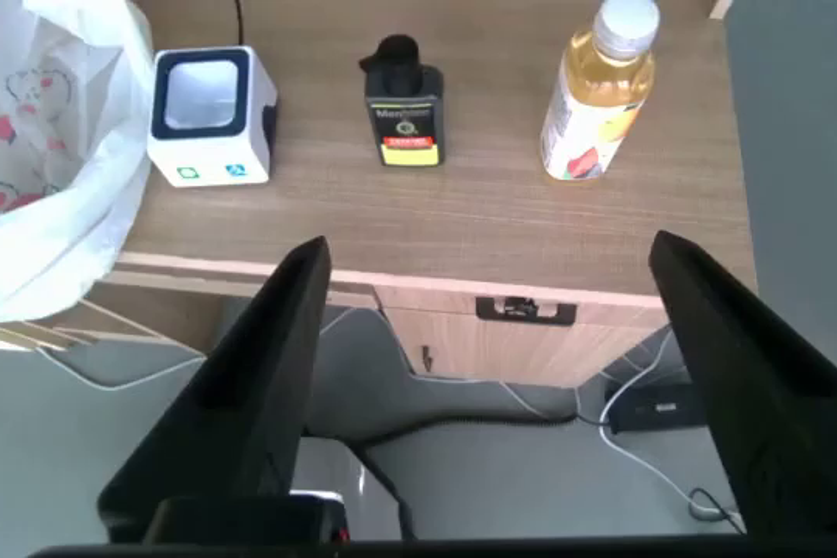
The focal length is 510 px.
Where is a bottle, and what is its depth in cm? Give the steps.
Location: (403, 90)
Opposite edges: (368, 107), (442, 96)
Size in the image = √((442 − 368)² + (107 − 96)²) = 75 px
Physical size ≈ 6.2 cm
Distance from the camera = focal length × physical size ÷ size in the image = 510 × 6.2 ÷ 75 = 42.2 cm
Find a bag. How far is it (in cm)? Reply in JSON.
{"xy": [51, 55], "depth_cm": 52.0}
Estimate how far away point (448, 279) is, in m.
0.457
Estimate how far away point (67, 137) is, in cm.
52.2
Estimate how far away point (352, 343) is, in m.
1.131
